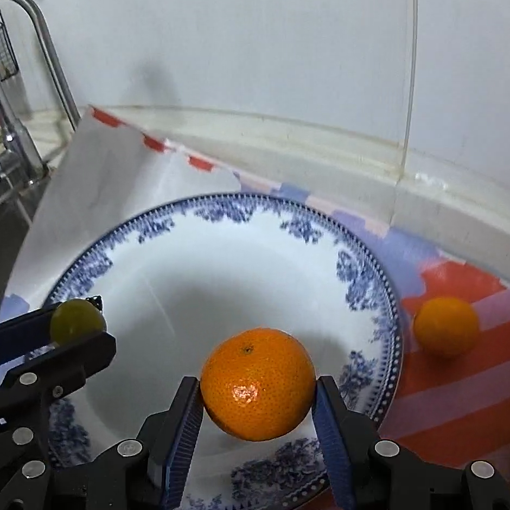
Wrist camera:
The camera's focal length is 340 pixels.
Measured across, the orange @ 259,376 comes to 1.6 inches.
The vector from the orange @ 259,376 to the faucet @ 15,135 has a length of 19.5 inches.
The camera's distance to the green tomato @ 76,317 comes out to 5.4 inches.
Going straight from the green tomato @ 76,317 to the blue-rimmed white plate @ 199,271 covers 3.6 inches.
